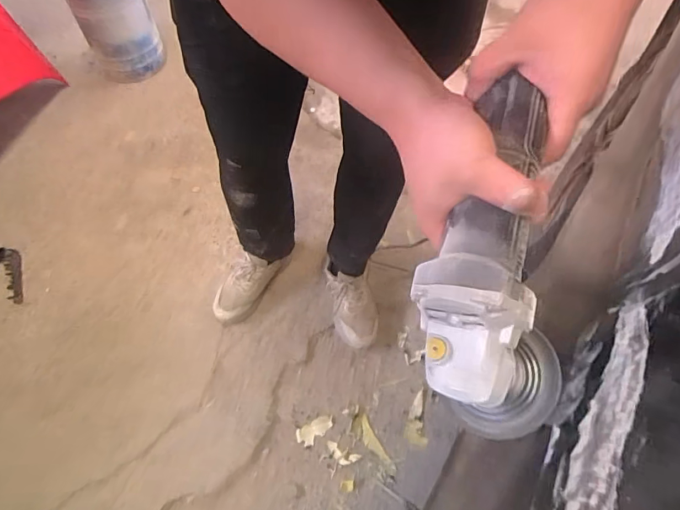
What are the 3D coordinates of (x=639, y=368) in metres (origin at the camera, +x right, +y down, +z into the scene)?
(0.166, 0.064, 0.244)

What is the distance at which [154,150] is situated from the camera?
1373mm

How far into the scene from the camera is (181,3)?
502 millimetres

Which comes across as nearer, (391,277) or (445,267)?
(445,267)

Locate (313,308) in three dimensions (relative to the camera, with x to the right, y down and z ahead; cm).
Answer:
(-7.6, 14.3, 109.0)

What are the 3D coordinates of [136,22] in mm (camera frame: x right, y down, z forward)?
(-760, -862, 1462)

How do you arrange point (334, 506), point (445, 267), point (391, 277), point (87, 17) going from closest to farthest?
point (445, 267)
point (334, 506)
point (391, 277)
point (87, 17)

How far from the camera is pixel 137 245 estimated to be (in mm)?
1170

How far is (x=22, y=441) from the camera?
859mm

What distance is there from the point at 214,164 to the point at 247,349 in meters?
0.688

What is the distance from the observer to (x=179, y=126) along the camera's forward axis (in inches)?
56.67

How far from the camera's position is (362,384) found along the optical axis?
100.2 cm

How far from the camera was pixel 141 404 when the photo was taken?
919 mm

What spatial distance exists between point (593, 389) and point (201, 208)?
1.199 m

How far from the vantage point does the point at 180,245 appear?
1179mm

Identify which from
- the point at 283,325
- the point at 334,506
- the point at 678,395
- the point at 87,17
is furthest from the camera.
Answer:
the point at 87,17

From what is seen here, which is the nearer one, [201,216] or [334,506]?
[334,506]

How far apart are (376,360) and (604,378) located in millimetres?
800

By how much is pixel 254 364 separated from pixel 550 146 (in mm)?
840

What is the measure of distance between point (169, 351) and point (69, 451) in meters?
0.293

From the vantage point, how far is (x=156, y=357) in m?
0.975

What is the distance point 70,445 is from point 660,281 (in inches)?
42.35
